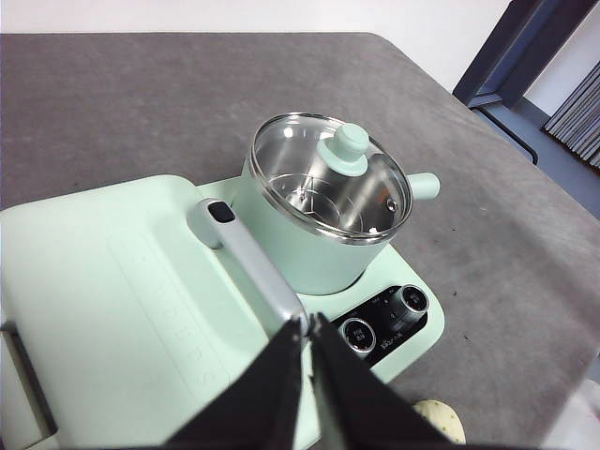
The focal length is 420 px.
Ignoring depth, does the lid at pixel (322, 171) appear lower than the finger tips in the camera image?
no
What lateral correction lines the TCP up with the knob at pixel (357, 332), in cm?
right: 4.2 cm
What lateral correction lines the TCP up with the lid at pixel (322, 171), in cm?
right: 1.3 cm
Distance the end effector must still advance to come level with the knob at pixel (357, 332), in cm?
20.3 cm
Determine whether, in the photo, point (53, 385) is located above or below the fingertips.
below
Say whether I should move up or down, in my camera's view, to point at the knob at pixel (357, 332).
down
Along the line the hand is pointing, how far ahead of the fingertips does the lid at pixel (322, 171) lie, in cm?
28.0 cm
